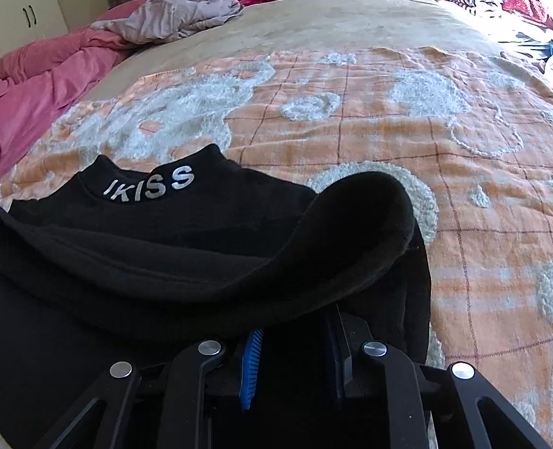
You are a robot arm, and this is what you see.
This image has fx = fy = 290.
distance from the orange bedspread seen at (510, 193) to the surface at (357, 86) is roughly 0.213 metres
Looking through the camera, the orange bedspread seen at (510, 193) is about 0.162 metres away.
Measured from the camera, the surface at (485, 372) is 0.099 metres away.
The depth of the surface at (439, 314) is 0.126 metres.
In camera coordinates, the surface at (297, 81) has a depth of 0.342 metres.
Looking through the camera, the surface at (182, 154) is about 0.269 metres away.
